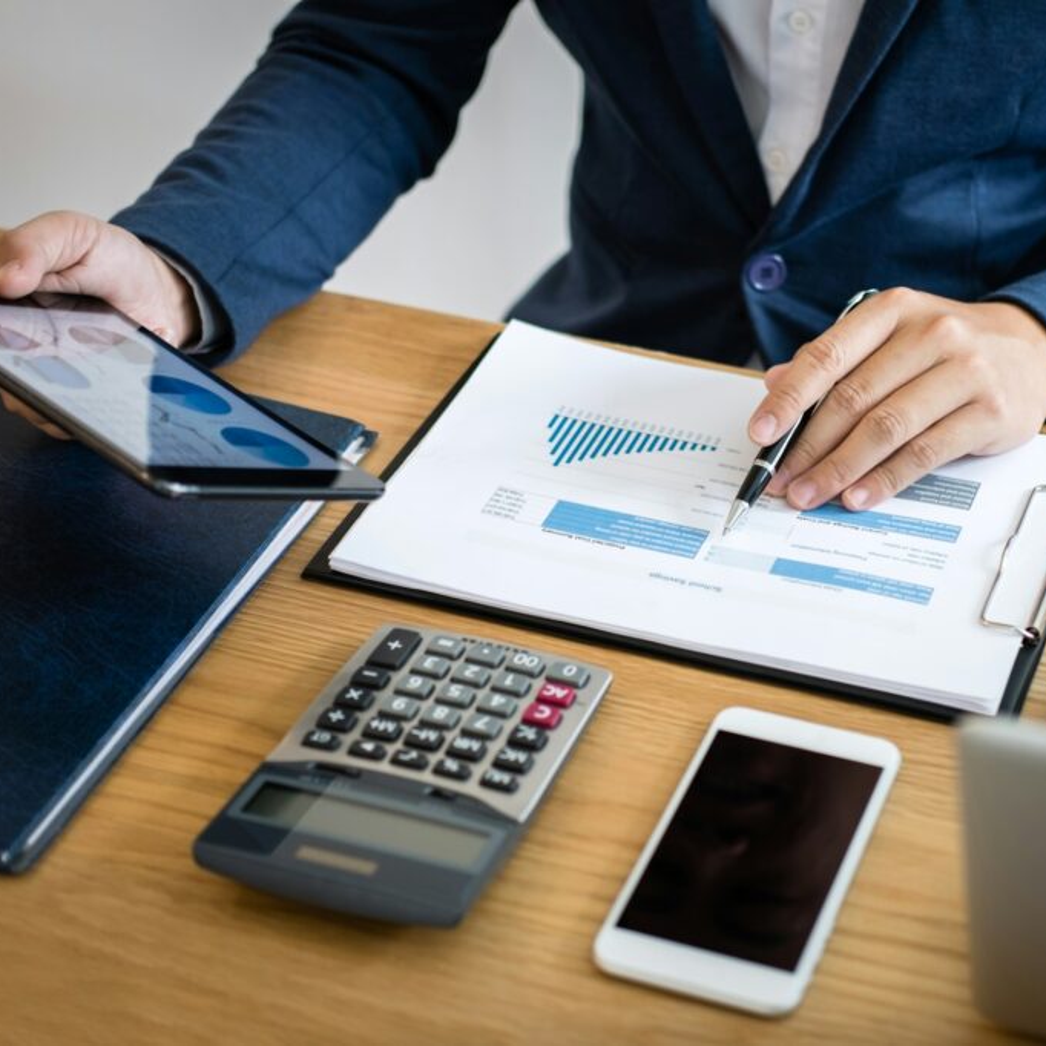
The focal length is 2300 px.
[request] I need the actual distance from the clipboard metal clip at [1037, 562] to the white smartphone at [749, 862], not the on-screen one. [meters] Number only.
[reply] 0.215
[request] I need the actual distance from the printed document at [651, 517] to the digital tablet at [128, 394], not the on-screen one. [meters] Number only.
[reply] 0.234
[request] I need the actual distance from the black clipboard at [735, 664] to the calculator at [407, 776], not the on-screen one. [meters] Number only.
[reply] 0.151
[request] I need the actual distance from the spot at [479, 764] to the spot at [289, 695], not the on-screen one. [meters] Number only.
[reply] 0.107
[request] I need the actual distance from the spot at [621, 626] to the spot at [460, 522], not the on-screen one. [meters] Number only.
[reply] 0.105
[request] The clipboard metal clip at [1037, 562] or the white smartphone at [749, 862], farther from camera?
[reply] clipboard metal clip
